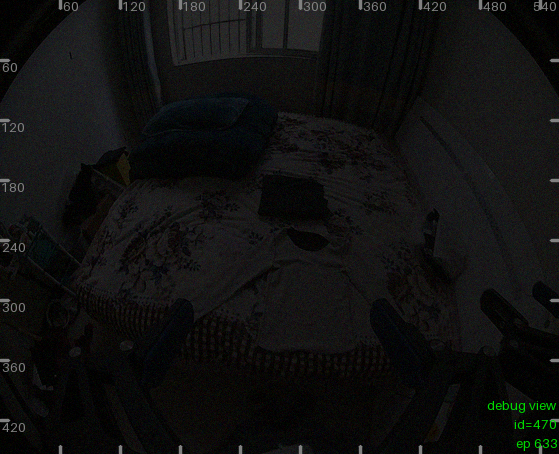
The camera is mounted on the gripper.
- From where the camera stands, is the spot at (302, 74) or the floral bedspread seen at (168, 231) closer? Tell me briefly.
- The floral bedspread seen at (168, 231), by the look of it.
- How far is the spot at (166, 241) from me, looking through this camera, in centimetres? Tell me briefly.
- Roughly 83.7 centimetres.
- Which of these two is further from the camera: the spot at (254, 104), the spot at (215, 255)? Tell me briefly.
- The spot at (254, 104) is farther.
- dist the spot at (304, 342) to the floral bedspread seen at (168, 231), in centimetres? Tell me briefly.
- Approximately 72.7 centimetres.
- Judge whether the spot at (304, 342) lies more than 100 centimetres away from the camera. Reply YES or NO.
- NO
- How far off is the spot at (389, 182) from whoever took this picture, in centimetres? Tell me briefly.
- Its depth is about 114.7 centimetres.
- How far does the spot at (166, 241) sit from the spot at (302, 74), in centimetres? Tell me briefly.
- 171.3 centimetres or so.
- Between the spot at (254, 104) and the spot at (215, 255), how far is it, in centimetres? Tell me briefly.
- Around 105.1 centimetres.
